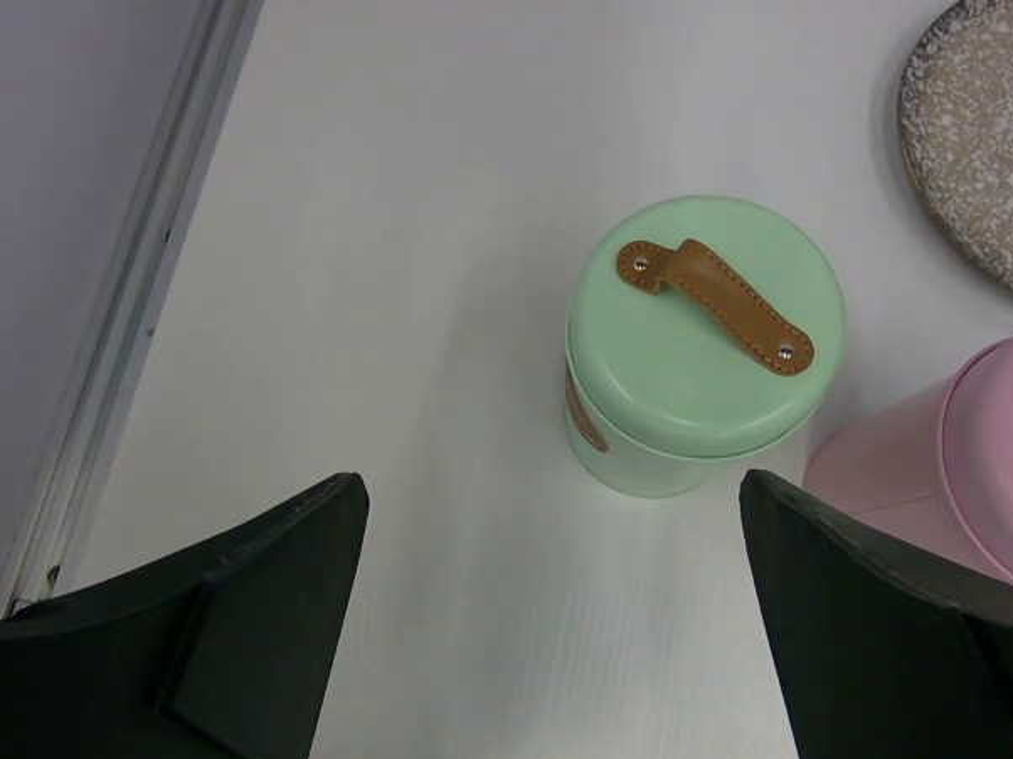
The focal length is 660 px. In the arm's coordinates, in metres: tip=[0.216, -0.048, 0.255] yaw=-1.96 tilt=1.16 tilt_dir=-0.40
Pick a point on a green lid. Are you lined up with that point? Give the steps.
Green lid: pixel (657, 362)
Spot straight below the gripper: (550, 555)
Offset right in the picture ≈ 0.039 m
Offset up in the picture ≈ 0.060 m
Picture right, in the arm's axes = (cos(yaw), sin(yaw)) = (cos(-1.96), sin(-1.96)) = (-0.379, -0.925)
Picture up, in the arm's axes = (-sin(yaw), cos(yaw)) = (0.925, -0.379)
Move = offset right × picture right + offset up × picture up = 0.039 × (-0.379, -0.925) + 0.060 × (0.925, -0.379) = (0.041, -0.059) m
Target = tip + move = (0.216, -0.048) + (0.041, -0.059) = (0.257, -0.107) m
Length of the move = √(0.041² + (-0.059)²) = 0.072 m
Lined up (within 0.02 m)? 0.072 ≥ 0.02, so no
